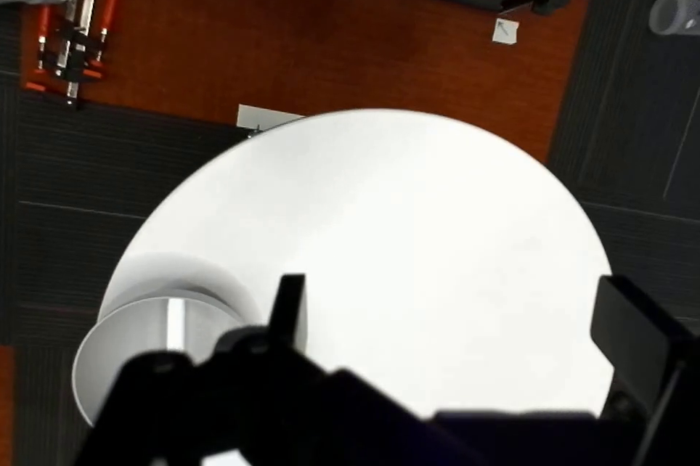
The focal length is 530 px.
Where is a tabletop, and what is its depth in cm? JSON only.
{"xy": [431, 225], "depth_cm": 57.1}
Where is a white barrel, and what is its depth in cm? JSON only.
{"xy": [176, 324], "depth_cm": 55.1}
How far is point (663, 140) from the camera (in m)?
1.443
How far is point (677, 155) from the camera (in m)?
1.463
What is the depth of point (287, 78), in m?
1.185
